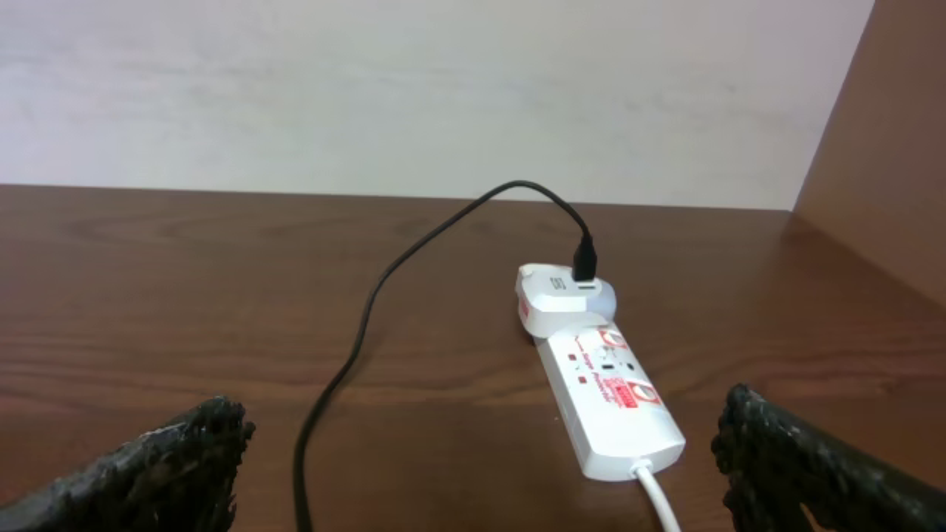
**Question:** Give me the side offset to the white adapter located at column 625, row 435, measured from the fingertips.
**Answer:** 91 mm to the right

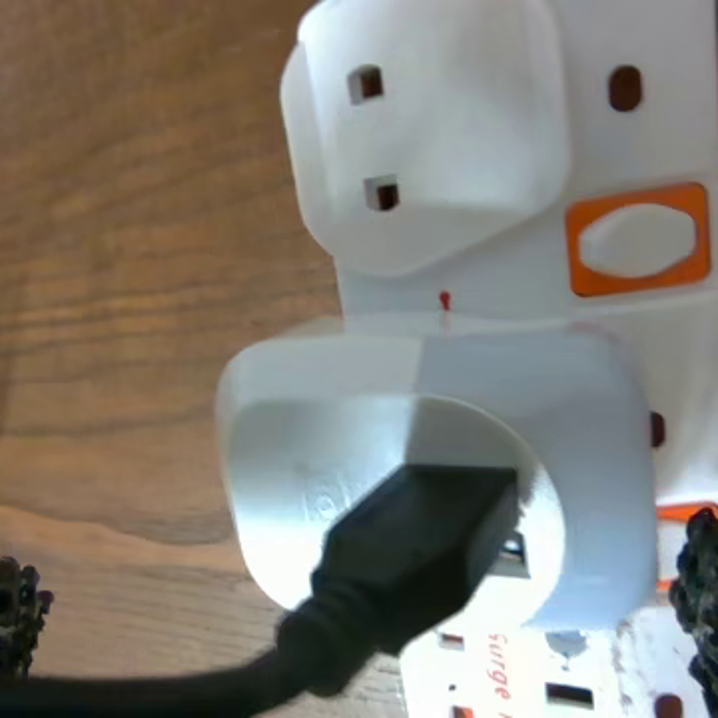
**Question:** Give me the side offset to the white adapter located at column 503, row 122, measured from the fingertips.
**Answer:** 27 mm to the right

